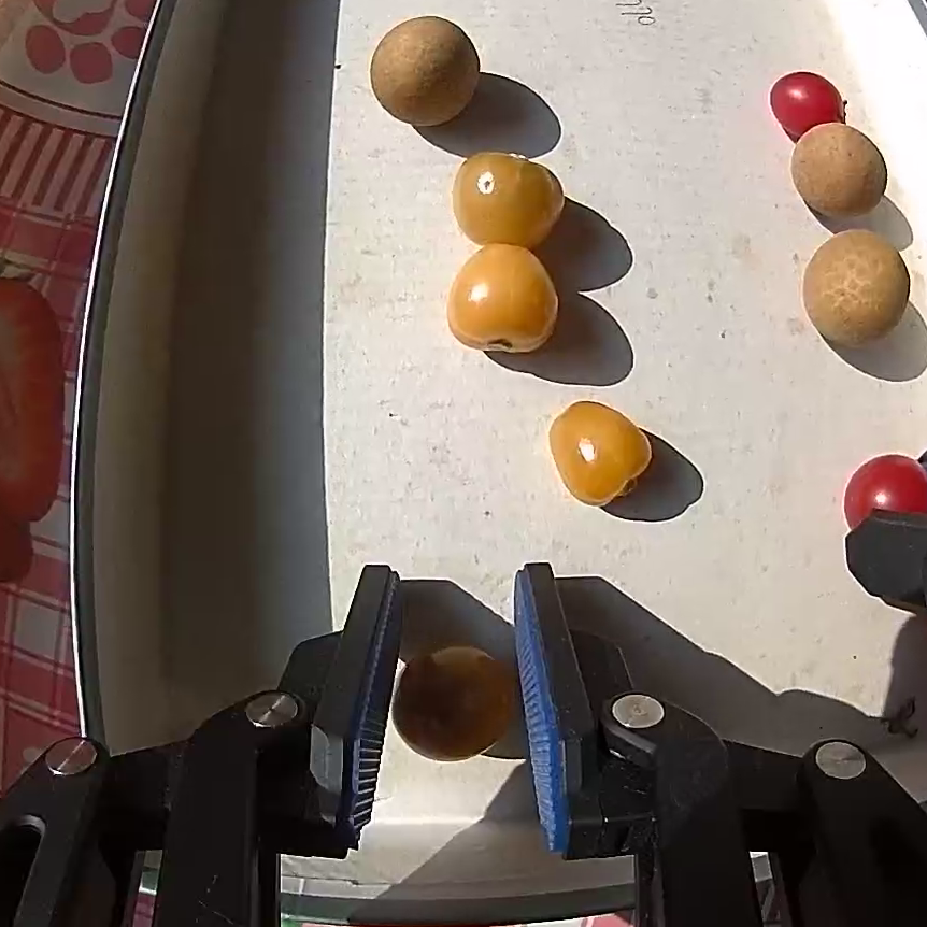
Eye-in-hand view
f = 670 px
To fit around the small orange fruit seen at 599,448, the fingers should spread 0.019 m.
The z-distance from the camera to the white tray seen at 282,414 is 0.134 m.
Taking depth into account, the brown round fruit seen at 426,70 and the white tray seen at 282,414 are 0.079 m apart.
